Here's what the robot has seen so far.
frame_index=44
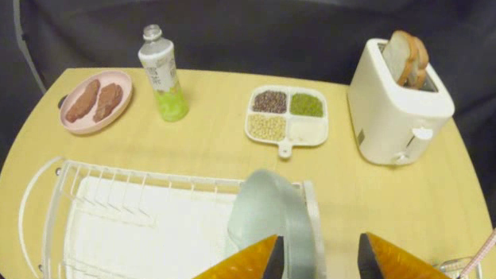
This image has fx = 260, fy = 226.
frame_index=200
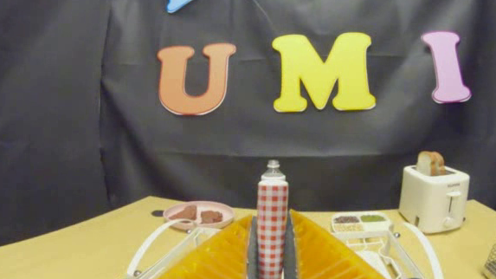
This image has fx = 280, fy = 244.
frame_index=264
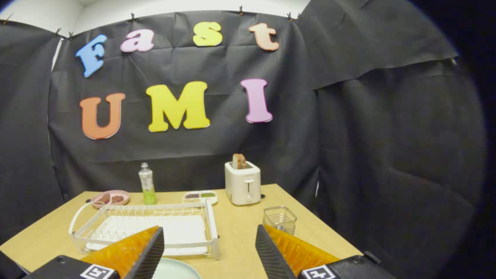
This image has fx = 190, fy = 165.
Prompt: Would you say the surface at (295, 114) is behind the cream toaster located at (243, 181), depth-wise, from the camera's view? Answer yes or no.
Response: yes

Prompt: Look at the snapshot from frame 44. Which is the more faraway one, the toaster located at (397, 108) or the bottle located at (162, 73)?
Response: That would be the bottle.

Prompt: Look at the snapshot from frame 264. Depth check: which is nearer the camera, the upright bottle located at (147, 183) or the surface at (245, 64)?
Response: The upright bottle located at (147, 183) is nearer the lens.

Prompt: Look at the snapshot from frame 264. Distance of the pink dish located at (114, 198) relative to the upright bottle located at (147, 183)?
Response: Around 0.227 m.

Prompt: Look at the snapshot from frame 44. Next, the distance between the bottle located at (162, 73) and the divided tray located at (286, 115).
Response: Best guess: 0.266 m.

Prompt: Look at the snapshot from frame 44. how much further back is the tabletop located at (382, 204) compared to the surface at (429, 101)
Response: That's about 0.076 m.

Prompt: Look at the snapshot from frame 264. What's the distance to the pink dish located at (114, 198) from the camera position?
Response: 0.691 m from the camera.

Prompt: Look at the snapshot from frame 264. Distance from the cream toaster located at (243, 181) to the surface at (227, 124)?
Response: approx 0.429 m

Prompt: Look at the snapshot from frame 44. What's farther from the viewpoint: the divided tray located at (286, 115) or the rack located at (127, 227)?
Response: The divided tray sits farther back.

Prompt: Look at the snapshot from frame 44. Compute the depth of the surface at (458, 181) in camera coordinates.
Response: Estimated at 0.406 m.

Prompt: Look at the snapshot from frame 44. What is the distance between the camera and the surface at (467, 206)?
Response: 0.361 m or so.

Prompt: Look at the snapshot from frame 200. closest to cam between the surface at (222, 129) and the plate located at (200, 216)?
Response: Closer: the plate located at (200, 216)

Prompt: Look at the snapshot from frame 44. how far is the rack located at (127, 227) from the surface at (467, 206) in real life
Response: The distance is about 0.652 m.

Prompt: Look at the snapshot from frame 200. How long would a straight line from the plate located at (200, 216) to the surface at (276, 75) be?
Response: About 0.590 m, straight-line.

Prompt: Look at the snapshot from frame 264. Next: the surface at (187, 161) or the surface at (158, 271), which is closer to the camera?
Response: The surface at (158, 271) is nearer the lens.

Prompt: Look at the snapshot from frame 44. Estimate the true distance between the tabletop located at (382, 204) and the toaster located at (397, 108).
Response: Approximately 0.200 m.

